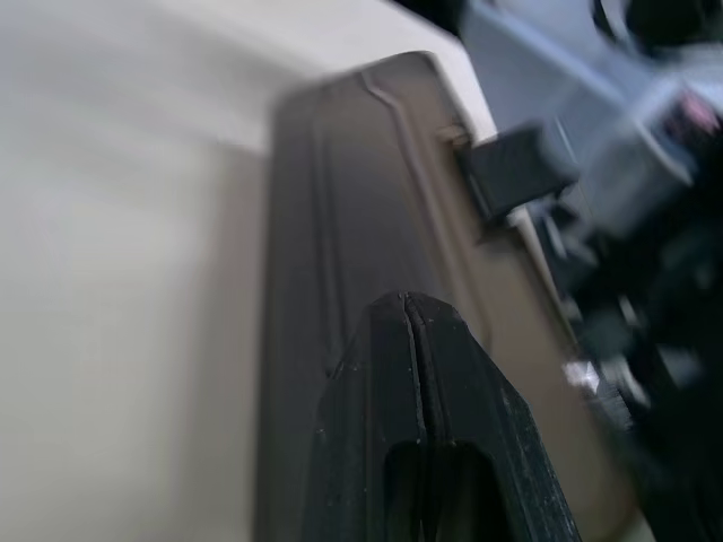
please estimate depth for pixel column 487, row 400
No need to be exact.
Approximately 0.06 metres
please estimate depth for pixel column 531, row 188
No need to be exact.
Approximately 0.15 metres
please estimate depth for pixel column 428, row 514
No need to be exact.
Approximately 0.06 metres
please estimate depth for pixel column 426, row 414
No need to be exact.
Approximately 0.06 metres
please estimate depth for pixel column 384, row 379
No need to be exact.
Approximately 0.07 metres
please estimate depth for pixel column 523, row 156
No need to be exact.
Approximately 0.16 metres
